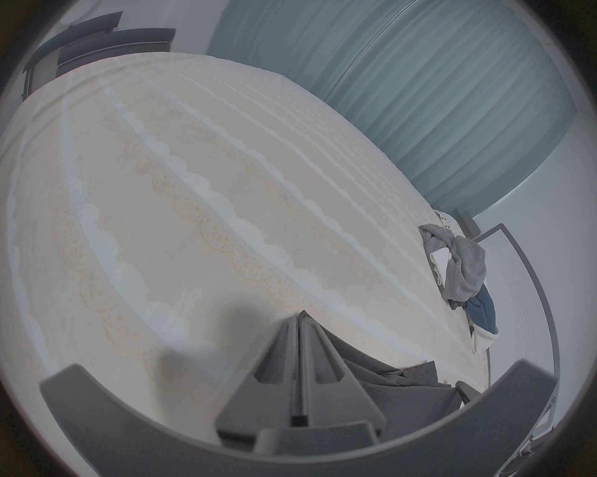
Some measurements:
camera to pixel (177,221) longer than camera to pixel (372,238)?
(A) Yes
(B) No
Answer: B
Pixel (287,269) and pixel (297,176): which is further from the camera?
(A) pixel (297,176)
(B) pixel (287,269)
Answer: A
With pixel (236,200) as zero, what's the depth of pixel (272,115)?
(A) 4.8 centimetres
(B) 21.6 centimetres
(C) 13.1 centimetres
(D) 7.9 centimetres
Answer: C
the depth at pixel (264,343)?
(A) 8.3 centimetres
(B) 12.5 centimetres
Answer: A
